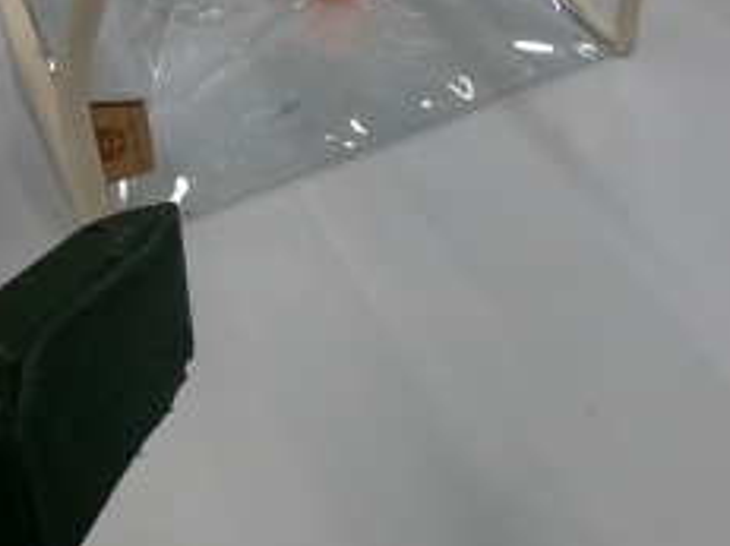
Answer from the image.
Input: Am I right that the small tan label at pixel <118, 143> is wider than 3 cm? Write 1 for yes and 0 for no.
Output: 0
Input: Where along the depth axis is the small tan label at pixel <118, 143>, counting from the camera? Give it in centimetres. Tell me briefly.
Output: About 23.2 cm.
